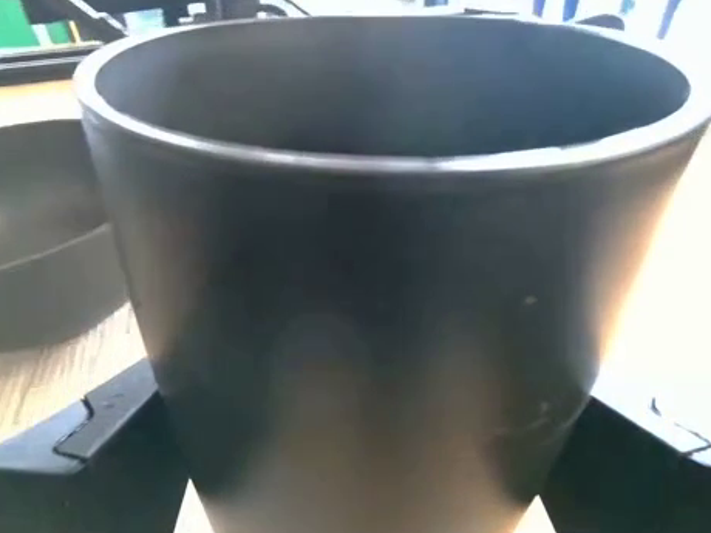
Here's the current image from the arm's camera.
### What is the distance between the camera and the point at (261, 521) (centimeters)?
approx. 7.1 centimeters

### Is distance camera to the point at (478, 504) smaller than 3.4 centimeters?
no

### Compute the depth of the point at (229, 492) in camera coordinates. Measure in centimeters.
approx. 7.1 centimeters

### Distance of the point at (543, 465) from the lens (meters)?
approx. 0.073 meters

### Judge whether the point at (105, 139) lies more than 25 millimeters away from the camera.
yes

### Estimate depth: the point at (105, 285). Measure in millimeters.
approx. 206 millimeters

